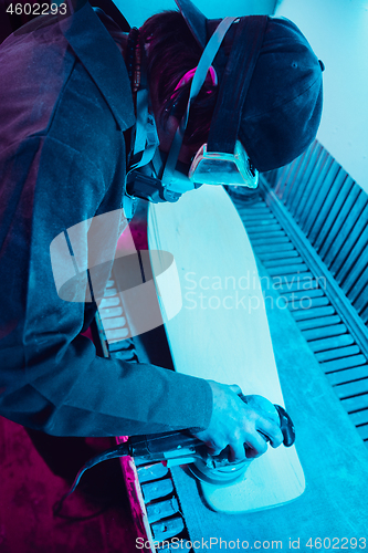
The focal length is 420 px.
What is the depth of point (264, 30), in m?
0.53
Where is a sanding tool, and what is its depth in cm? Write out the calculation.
Position in the image: (193, 449)
Opposite edges: (54, 507), (293, 427)
Apparent size = sqrt((293 - 54)^2 + (507 - 427)^2) = 252 px
True size ≈ 39.7 cm
Distance from the camera = focal length * true size / apparent size = 420 * 39.7 / 252 = 66.2 cm
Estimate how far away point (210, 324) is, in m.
1.00
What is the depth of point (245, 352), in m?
0.97
